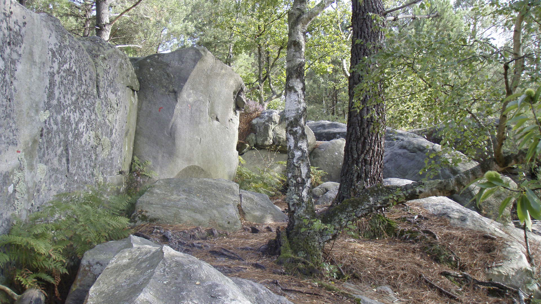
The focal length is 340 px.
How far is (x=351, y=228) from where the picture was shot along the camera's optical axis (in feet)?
11.4

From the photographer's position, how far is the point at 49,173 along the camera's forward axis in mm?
3447

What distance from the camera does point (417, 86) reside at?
3.60m

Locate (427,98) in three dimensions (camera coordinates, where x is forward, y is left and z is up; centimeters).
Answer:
(351, -161, 55)

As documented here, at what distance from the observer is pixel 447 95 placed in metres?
2.93

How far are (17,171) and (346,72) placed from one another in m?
6.20

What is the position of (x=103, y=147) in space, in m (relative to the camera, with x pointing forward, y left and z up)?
(4.72, 2.32, 0.07)

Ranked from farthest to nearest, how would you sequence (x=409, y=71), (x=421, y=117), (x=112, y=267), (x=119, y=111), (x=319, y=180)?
(x=319, y=180), (x=119, y=111), (x=421, y=117), (x=409, y=71), (x=112, y=267)

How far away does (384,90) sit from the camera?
11.8ft

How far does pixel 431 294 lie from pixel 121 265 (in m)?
3.02

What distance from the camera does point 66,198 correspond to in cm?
366

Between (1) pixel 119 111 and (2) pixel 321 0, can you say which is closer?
(2) pixel 321 0

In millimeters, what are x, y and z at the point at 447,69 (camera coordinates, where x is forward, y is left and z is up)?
(2719, -1408, 655)

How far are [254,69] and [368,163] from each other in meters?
17.8

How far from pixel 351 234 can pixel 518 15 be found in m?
2.47

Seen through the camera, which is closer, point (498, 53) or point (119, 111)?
point (498, 53)

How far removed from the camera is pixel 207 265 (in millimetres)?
2236

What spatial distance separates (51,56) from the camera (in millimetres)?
3504

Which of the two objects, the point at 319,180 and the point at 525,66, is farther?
the point at 319,180

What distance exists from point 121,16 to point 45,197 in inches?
316

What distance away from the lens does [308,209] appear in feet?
12.1

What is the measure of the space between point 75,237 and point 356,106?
3132 millimetres

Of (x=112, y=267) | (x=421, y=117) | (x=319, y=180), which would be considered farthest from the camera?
(x=319, y=180)
